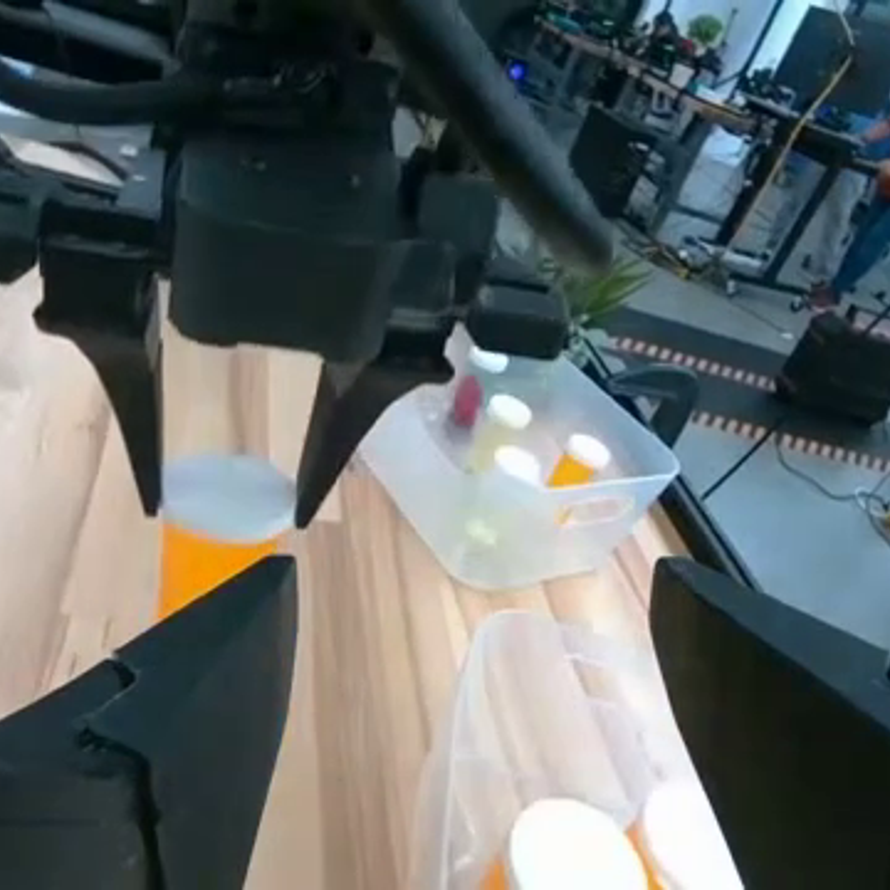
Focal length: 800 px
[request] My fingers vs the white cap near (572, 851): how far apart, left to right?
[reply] right: 1.5 inches
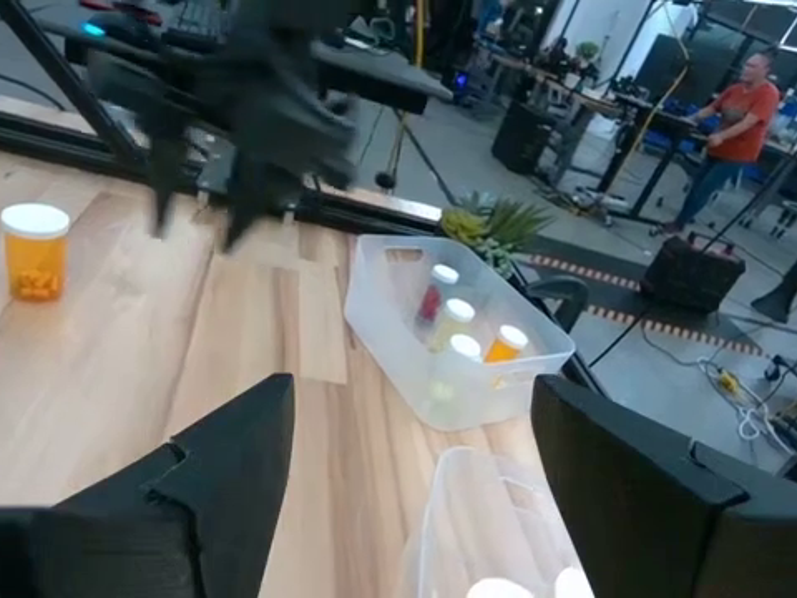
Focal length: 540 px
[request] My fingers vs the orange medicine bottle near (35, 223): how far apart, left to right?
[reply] left: 10.3 inches
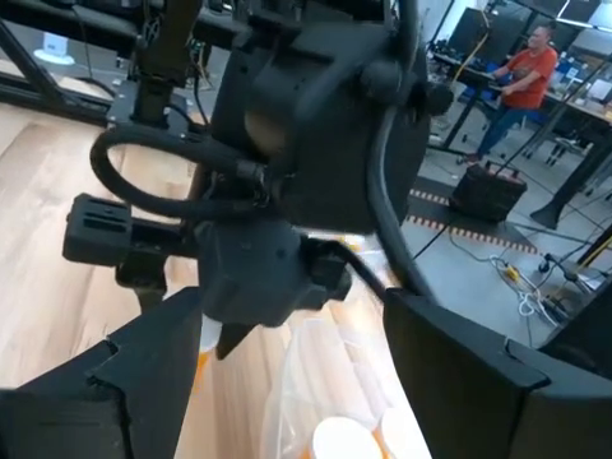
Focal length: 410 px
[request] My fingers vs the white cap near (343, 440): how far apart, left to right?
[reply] right: 1.7 inches
